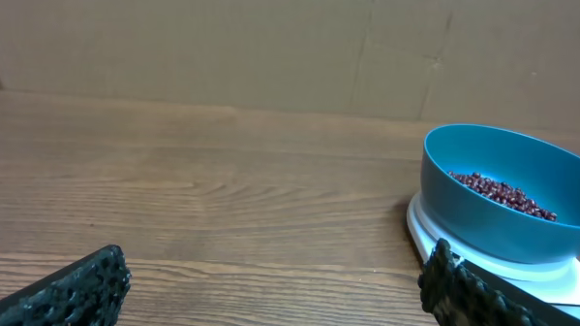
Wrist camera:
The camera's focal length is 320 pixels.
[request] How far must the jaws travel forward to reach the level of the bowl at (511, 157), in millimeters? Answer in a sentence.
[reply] Only counting the approach direction, the bowl at (511, 157) is forward of the fingertip plane by 252 millimeters.
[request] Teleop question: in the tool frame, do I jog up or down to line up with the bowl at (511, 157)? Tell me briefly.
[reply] Shift down.
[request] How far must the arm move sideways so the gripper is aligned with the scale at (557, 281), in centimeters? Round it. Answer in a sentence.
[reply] For the fingers to line up with the scale at (557, 281), the hand should shift 25 centimeters to the right.
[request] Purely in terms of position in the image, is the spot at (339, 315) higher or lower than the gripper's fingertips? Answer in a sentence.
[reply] The spot at (339, 315) is lower in the image.
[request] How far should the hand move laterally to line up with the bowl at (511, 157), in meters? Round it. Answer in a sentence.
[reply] Measured left/right from the fingertips, the bowl at (511, 157) sits 0.27 meters to the right.
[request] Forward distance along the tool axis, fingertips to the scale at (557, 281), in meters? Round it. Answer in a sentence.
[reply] Moving straight along its axis, the tool tip reaches the level of the scale at (557, 281) after 0.13 meters.
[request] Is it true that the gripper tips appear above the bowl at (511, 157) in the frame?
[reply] No.
